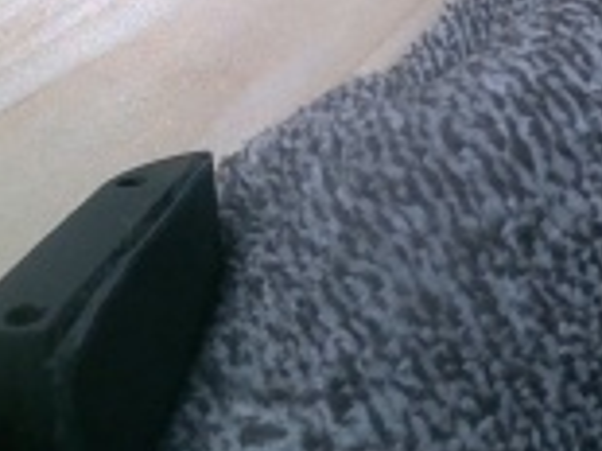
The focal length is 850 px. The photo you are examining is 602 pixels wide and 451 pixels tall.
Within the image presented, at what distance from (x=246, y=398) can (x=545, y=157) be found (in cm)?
3.4

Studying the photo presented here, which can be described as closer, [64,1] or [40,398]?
[40,398]

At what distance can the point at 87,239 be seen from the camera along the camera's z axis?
76mm

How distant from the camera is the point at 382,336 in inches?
2.93

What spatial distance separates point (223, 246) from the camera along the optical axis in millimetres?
93

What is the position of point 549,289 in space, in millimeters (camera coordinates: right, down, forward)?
(22, 6, 73)

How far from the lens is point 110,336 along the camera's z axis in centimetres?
7.0

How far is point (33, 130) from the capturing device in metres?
0.137

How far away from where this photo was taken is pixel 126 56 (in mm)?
142

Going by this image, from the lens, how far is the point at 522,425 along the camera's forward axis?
2.82 inches

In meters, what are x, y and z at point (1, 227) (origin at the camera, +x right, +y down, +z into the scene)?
(-0.042, 0.000, 0.129)

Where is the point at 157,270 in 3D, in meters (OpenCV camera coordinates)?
(-0.012, 0.004, 0.078)

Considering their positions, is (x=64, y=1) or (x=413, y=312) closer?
(x=413, y=312)

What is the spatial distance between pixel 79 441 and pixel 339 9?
9.4cm

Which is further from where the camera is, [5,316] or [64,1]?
[64,1]

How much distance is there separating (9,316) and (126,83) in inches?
3.08

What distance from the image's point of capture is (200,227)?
0.087 meters

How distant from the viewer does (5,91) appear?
5.55 inches

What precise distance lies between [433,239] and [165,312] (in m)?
0.025

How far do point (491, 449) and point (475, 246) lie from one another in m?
0.017
